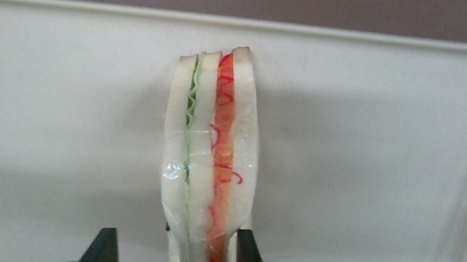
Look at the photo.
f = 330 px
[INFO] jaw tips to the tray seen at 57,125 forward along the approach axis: 6.8 centimetres.
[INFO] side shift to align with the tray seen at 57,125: Left by 8.6 centimetres.
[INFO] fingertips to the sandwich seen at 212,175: 3.9 centimetres.
